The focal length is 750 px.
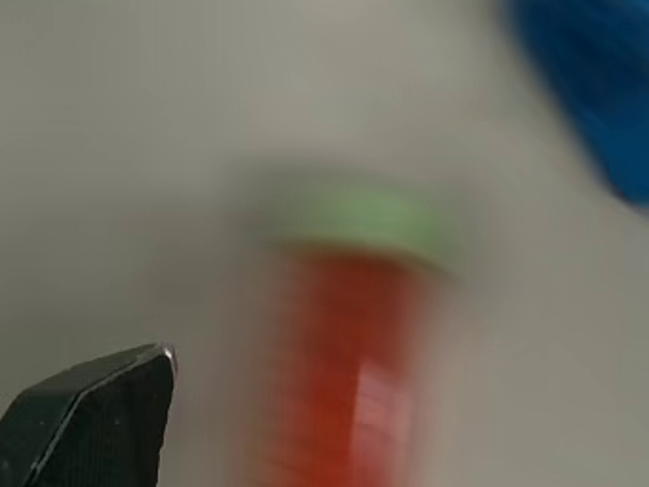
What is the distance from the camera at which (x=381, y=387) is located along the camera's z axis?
0.498 feet

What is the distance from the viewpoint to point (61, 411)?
2.84 inches

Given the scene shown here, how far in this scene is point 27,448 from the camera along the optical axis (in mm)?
68

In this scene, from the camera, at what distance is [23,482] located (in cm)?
6.4

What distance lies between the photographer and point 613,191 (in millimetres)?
170

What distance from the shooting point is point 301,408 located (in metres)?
0.151

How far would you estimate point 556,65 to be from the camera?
17.0 cm
